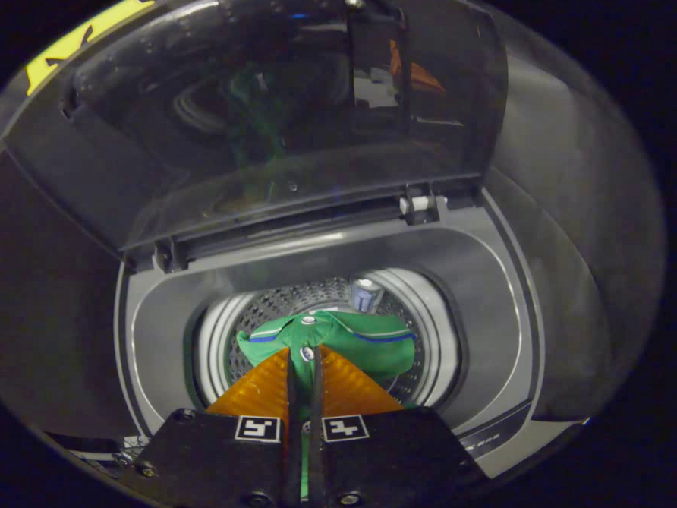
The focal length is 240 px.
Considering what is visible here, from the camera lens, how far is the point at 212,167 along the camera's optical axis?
146mm

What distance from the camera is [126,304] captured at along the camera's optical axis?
0.560 feet

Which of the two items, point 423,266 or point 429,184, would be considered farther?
point 423,266

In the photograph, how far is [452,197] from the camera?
7.71 inches

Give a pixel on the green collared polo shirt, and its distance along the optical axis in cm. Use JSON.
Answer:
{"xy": [346, 342], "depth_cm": 14.6}

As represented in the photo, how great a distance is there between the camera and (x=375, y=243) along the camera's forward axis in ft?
0.619

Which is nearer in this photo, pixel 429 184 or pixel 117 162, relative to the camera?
pixel 117 162

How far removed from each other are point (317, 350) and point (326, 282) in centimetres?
10.8

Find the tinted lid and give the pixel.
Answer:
(270, 106)

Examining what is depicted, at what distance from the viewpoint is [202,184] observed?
0.510 ft

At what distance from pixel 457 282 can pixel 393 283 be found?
0.064 metres

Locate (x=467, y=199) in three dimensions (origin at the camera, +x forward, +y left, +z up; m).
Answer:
(0.194, -0.118, 0.056)

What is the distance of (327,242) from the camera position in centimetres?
18.3

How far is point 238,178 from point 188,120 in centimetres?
6.4

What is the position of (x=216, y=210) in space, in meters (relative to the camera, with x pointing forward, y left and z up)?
(0.178, 0.098, 0.041)

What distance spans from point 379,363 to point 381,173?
6.21 inches

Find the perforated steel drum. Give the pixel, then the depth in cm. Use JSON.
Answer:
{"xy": [300, 296], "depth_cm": 23.8}

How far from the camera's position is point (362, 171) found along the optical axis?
6.87 inches

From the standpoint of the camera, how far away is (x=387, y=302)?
0.781 ft
